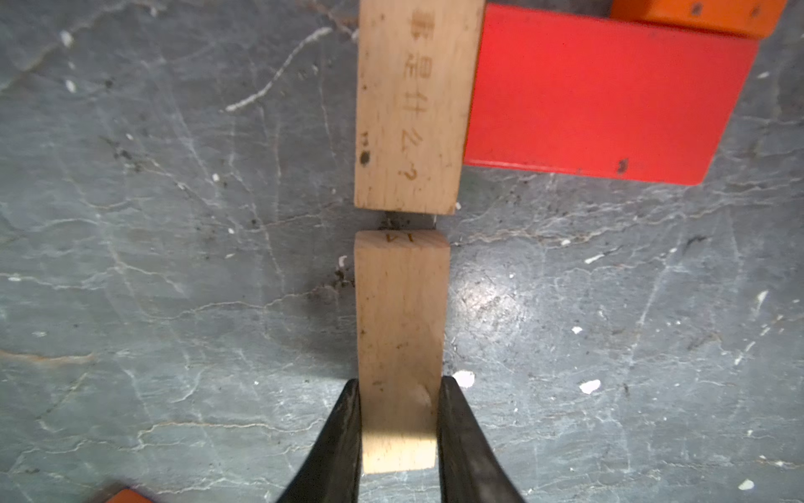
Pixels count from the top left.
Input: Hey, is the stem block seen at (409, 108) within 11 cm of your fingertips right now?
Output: yes
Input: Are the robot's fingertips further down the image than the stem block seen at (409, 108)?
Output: yes
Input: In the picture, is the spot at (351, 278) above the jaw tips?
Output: yes
